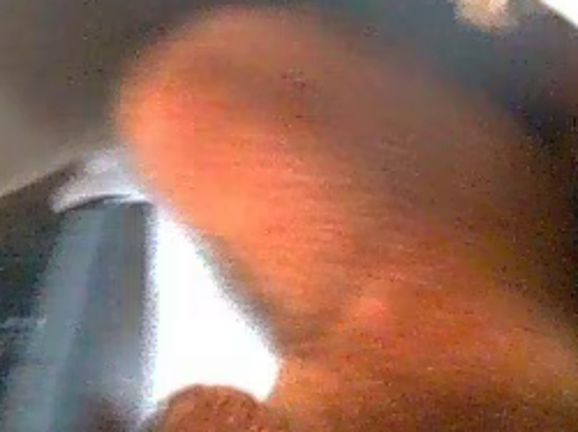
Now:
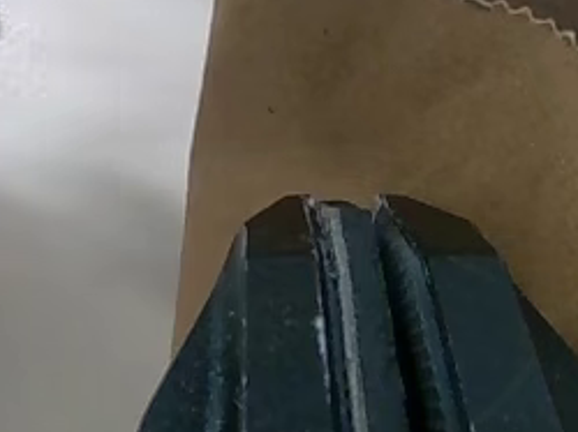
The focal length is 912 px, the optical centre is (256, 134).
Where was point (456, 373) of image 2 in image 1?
on the gripper
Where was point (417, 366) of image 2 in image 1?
on the gripper
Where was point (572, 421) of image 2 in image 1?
on the gripper
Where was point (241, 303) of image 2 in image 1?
on the gripper
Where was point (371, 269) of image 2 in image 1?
on the gripper
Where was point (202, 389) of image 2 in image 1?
on the gripper
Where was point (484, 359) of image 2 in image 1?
on the gripper
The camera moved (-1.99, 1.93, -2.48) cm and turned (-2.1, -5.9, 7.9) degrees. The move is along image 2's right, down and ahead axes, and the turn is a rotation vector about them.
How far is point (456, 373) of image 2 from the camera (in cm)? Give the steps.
Match in image 1: it moves with the camera, so can't triangulate
Estimated depth ≈ 6.3 cm
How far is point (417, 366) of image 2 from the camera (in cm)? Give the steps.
Match in image 1: it moves with the camera, so can't triangulate
Estimated depth ≈ 6.5 cm
